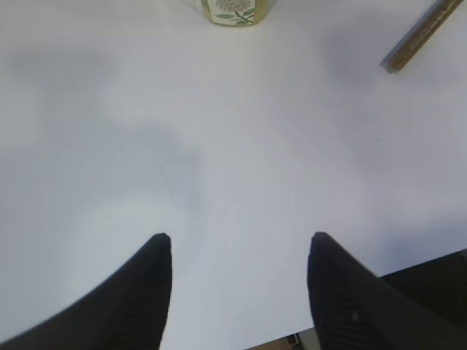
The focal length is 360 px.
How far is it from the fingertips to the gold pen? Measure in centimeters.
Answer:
30.9
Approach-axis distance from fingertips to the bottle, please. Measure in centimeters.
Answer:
23.9
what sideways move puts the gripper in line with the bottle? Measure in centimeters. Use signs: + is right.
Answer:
-1.2
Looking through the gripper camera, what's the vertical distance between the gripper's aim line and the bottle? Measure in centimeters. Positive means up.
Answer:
8.2
